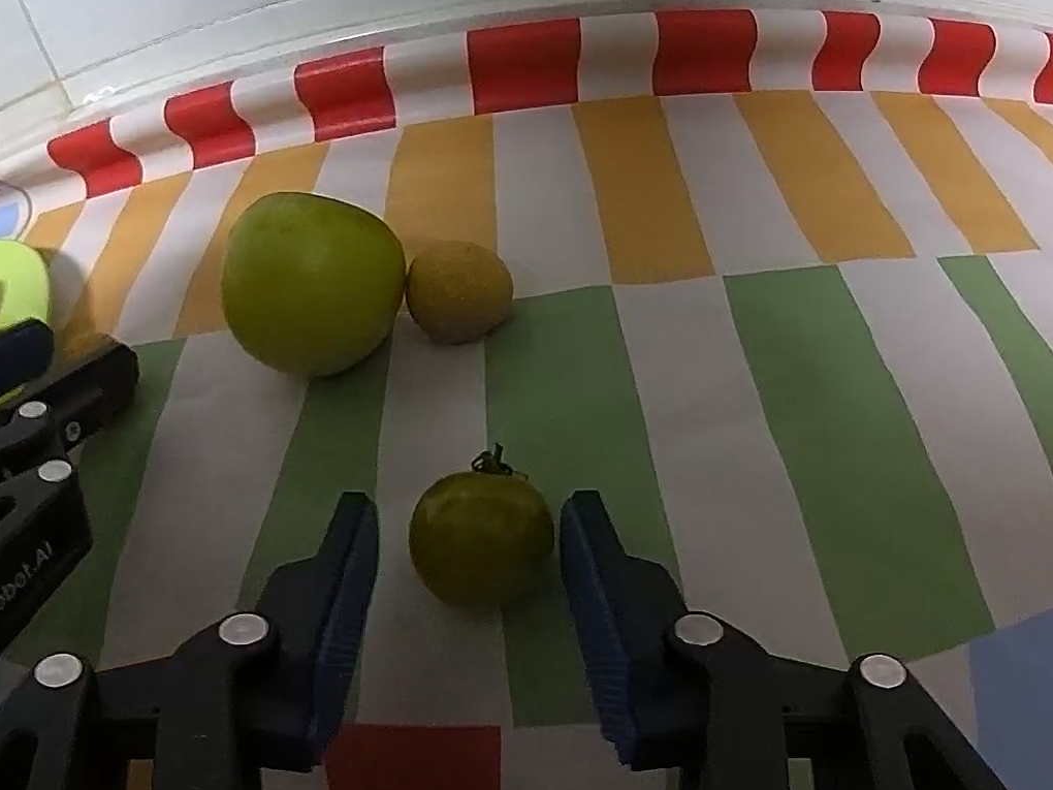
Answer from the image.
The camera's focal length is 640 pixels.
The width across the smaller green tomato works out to one inch.
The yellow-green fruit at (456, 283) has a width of one inch.
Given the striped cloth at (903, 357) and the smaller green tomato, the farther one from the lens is the striped cloth.
